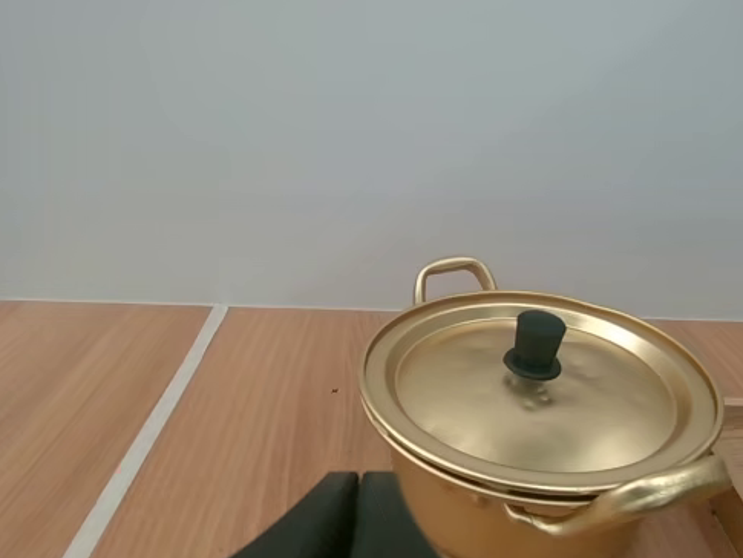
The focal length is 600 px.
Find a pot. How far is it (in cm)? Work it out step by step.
Pixel: (543, 420)
Endpoints: (362, 371), (704, 496)
Apparent size = √((704 − 362)² + (496 − 371)²) = 364 px
Actual size ≈ 15.8 cm
Depth = focal length × actual size ÷ apparent size = 600 × 15.8 ÷ 364 = 26.0 cm
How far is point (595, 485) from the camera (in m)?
0.218
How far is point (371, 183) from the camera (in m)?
0.448
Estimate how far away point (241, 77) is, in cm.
40.7
